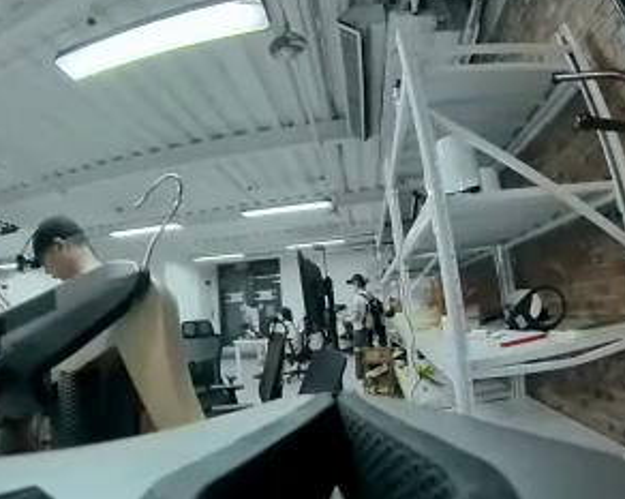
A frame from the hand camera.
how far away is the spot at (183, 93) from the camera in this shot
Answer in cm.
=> 236.7 centimetres
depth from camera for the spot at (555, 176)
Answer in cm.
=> 116.2 centimetres
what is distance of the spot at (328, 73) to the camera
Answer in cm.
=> 230.4 centimetres
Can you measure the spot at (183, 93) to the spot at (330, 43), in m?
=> 1.224 metres
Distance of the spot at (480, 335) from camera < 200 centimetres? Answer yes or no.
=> yes
